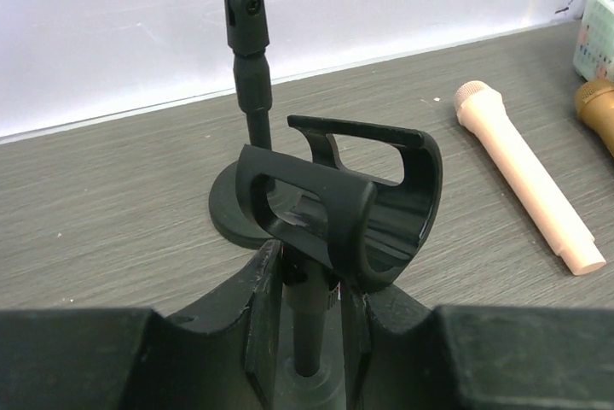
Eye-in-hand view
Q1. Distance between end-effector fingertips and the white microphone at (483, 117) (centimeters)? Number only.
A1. 31.8

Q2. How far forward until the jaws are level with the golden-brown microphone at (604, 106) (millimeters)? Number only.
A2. 258

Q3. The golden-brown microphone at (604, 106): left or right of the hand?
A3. right

